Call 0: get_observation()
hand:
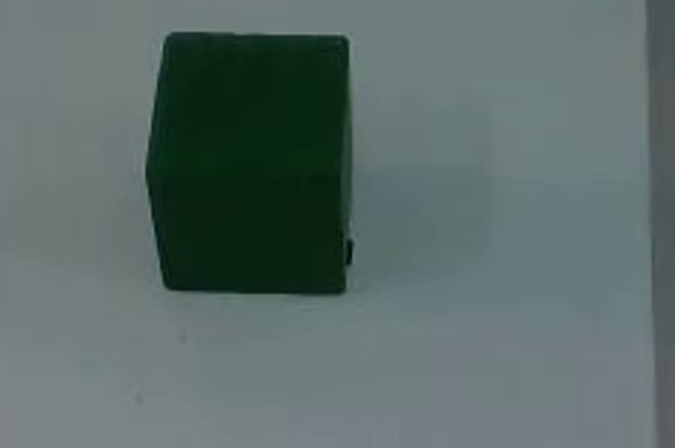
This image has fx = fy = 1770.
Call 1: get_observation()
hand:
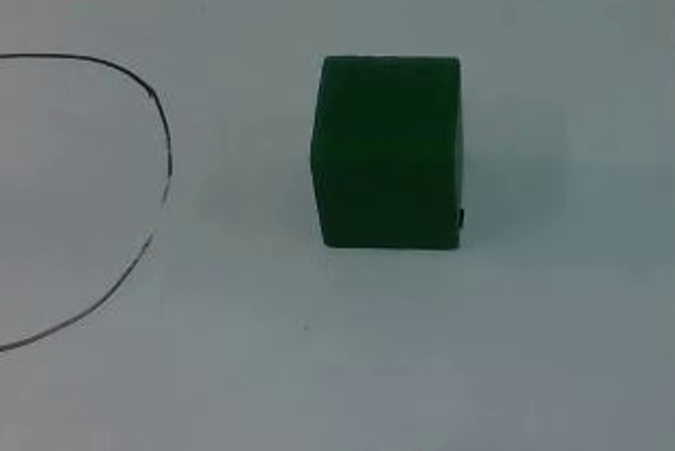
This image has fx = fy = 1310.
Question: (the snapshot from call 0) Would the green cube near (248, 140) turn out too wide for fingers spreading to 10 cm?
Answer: no

